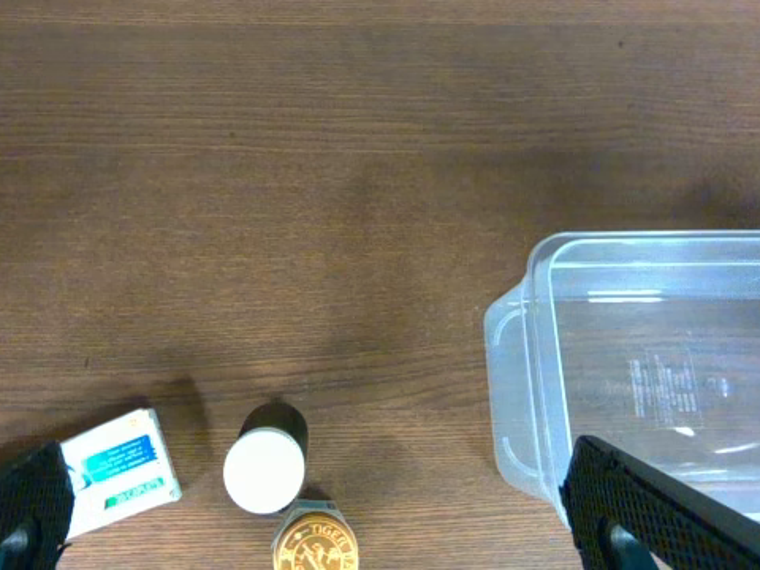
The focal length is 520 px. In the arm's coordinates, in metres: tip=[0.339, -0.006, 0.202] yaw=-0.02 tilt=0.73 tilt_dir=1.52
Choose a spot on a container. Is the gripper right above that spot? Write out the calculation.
Container: at (657, 330)
Where the gripper would land: (310, 450)
Gap right in the image ≈ 0.222 m
Gap up in the image ≈ 0.070 m
Image right, in the arm's axes = (cos(yaw), sin(yaw)) = (cos(-0.02), sin(-0.02)) = (1.000, -0.020)
Image up, in the arm's axes = (-sin(yaw), cos(yaw)) = (0.020, 1.000)
Move = gap right × image right + gap up × image up = 0.222 × (1.000, -0.020) + 0.070 × (0.020, 1.000) = (0.223, 0.066) m
Goal = tip + move = (0.339, -0.006) + (0.223, 0.066) = (0.562, 0.060) m
Distance to move = √(0.223² + 0.066²) = 0.233 m
Lined up (within 0.02 m)? 0.233 ≥ 0.02, so no
